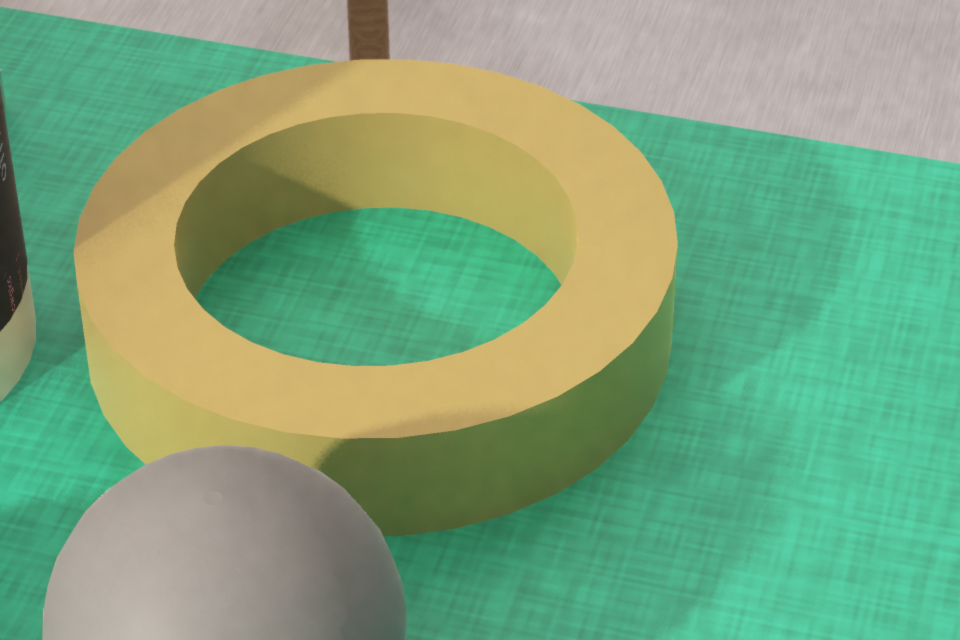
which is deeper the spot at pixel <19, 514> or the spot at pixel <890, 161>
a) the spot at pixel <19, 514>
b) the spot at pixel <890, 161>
b
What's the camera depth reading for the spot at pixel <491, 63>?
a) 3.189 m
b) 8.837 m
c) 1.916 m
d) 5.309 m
c
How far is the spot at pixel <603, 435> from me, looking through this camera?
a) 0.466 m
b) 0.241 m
a
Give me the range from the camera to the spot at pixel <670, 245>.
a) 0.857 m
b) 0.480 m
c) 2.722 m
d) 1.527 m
b
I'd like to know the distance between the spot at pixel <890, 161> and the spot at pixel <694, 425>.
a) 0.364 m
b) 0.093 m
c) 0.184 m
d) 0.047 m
b
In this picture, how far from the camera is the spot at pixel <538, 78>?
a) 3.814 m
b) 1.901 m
b
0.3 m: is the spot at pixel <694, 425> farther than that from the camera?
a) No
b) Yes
b
